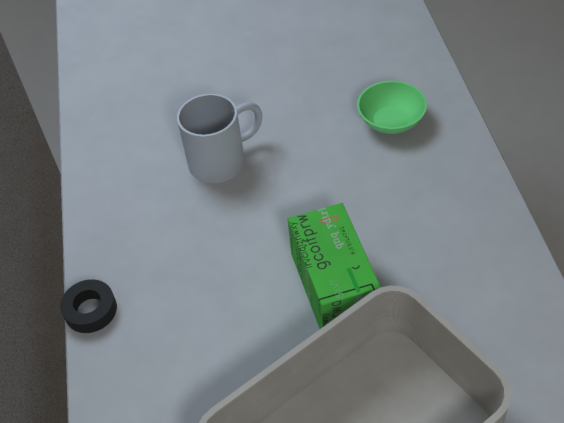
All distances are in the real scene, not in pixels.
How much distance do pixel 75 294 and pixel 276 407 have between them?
0.897 feet

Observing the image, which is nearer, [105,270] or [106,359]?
[106,359]

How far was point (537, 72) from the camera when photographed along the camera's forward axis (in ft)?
7.69

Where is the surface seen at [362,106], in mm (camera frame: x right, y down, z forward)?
(107, -140, 1107)

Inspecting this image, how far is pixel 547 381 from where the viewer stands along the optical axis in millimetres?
860

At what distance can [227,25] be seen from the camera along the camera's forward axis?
4.172 ft

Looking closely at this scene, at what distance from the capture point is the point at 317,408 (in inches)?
33.73

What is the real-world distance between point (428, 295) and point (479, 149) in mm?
239

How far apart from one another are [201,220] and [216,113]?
0.14 meters

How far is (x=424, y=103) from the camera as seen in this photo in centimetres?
108.8

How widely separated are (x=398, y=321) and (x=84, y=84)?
0.61m

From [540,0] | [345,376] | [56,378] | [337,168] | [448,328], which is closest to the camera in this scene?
[448,328]

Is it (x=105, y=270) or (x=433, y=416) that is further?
(x=105, y=270)

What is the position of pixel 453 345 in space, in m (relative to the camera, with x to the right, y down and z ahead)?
(0.171, 0.134, 0.821)

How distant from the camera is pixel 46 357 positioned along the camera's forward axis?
1355 millimetres

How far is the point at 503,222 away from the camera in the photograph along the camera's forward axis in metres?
0.99

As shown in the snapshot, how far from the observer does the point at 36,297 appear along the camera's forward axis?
1.36m
